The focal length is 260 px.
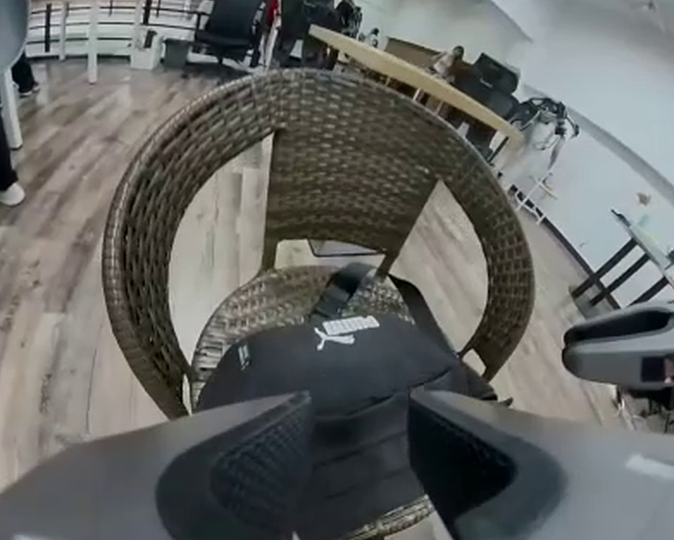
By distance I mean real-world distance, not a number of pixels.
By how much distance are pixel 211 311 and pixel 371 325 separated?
0.60m

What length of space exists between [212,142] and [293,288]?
0.835 ft

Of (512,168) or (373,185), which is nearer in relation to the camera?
(373,185)

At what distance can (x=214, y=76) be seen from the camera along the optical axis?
2165 millimetres

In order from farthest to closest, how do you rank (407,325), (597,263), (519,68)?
(519,68), (597,263), (407,325)

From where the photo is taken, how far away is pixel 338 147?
1.192ft

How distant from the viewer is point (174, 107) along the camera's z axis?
1.49 meters

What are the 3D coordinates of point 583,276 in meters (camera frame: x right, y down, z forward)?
(2.902, 0.092, 2.321)

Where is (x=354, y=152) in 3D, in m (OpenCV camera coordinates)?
(0.024, -0.179, 0.376)

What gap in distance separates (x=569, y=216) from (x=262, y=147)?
3771mm

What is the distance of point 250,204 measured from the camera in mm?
1105

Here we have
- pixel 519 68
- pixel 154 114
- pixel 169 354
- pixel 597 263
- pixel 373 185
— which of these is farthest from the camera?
pixel 519 68

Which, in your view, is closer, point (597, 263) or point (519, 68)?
point (597, 263)

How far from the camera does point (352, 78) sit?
31.4cm

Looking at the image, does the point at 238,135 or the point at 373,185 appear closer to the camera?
the point at 238,135

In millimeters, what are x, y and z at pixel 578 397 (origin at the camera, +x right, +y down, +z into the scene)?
(1343, 736, 1032)

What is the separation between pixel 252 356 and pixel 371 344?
135 millimetres

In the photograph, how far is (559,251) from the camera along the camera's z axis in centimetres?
250.0

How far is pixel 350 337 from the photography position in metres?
0.30

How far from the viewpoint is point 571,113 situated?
242.5 cm

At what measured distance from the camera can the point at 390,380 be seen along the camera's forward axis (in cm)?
27.2

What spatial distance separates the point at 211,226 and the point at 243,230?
4.95 inches

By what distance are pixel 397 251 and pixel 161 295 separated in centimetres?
38.7
